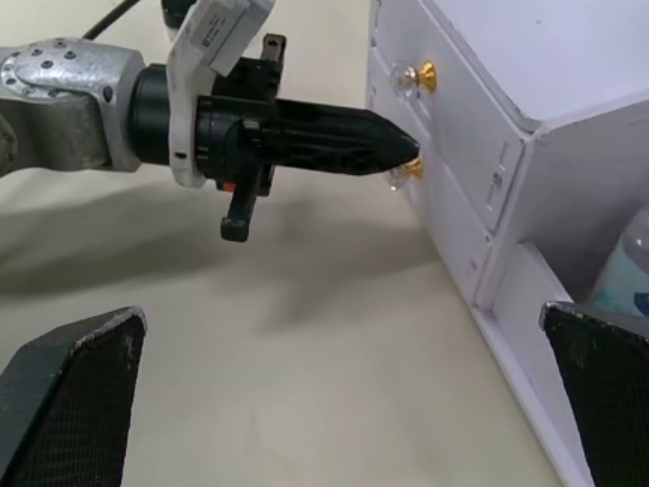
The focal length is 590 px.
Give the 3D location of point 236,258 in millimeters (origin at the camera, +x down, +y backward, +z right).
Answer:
(8, -323, -48)

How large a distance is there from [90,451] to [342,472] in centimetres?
19.4

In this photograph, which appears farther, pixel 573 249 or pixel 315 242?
pixel 315 242

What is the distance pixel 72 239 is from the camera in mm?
333

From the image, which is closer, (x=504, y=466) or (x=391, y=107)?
(x=504, y=466)

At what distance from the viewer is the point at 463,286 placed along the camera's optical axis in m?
0.29

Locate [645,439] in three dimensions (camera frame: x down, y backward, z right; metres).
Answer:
(0.025, -0.076, 0.041)

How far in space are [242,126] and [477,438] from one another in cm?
17.3

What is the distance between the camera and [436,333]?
294mm

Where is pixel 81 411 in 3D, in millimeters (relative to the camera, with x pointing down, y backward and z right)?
(21, -72, -31)

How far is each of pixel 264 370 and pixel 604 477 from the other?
8.21 inches

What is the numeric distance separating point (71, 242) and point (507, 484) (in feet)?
0.85

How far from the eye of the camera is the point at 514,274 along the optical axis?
0.824 ft

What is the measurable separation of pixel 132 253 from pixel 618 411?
285mm

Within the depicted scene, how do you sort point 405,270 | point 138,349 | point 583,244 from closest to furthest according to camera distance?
point 138,349 < point 583,244 < point 405,270

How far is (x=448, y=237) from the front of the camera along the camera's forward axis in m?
0.29

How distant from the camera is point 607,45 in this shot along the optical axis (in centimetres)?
22.8

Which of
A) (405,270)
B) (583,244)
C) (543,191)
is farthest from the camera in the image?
(405,270)

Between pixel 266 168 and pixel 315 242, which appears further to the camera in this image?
pixel 315 242

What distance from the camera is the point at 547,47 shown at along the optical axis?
22.9 centimetres

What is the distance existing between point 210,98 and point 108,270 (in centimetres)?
11.7

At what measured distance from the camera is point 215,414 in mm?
266

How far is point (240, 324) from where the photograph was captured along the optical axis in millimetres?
296
